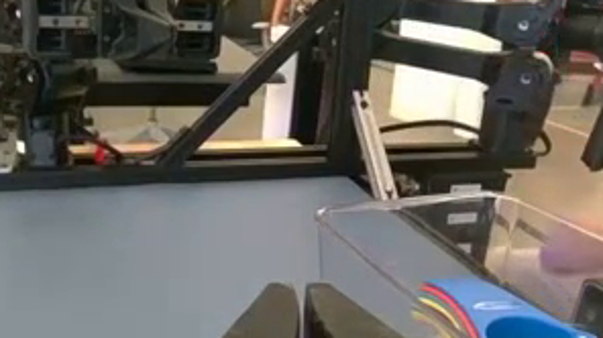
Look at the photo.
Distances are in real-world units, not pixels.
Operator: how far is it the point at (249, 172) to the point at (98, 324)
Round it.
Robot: Somewhere around 15 in.
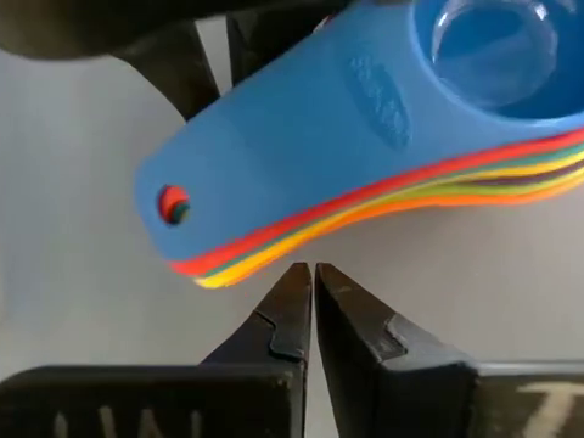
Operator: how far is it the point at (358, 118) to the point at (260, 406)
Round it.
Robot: Somewhere around 2 in.
